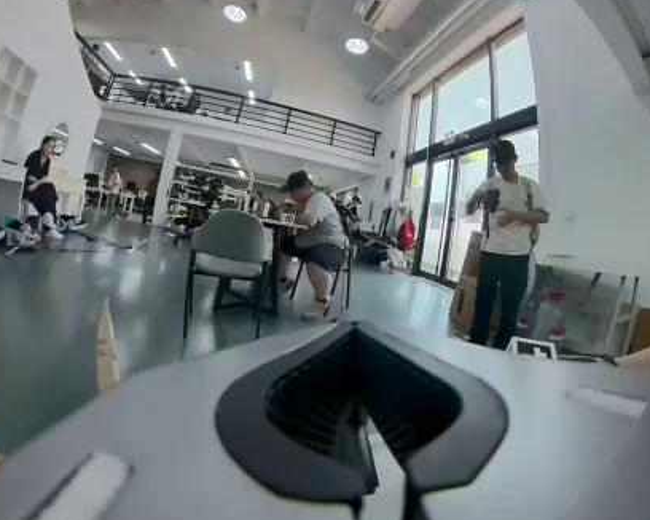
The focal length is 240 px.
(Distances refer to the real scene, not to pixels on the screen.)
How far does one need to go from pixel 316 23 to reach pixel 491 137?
5.523 meters

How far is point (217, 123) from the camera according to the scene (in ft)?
16.508

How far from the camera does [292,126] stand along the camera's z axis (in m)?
5.711

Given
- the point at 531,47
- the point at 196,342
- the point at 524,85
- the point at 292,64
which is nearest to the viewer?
the point at 196,342

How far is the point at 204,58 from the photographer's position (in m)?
5.103

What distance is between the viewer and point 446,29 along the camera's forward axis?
9.294 feet

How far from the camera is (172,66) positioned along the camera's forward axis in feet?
18.302

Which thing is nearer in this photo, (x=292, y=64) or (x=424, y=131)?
(x=424, y=131)

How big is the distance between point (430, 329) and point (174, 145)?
20.796 ft

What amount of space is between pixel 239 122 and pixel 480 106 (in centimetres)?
543.6

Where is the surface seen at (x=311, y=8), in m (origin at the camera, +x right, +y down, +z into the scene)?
(-0.541, -6.066, 3.958)

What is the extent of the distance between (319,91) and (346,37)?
175.0cm

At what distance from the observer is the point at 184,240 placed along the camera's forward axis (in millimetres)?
4410

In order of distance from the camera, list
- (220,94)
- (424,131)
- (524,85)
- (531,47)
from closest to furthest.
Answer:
(531,47) → (524,85) → (424,131) → (220,94)

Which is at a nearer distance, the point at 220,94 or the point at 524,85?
the point at 524,85

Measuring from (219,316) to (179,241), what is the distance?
3.169 metres

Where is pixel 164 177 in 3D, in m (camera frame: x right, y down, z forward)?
(-3.892, -1.781, 5.079)

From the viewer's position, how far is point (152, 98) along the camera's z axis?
488.4 centimetres

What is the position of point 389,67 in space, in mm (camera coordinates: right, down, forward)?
(1769, -5448, 5317)

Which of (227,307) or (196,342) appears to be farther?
(227,307)

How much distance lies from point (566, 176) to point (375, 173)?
5.000m

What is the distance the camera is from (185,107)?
5196 mm

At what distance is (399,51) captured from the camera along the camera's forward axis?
4.202 m
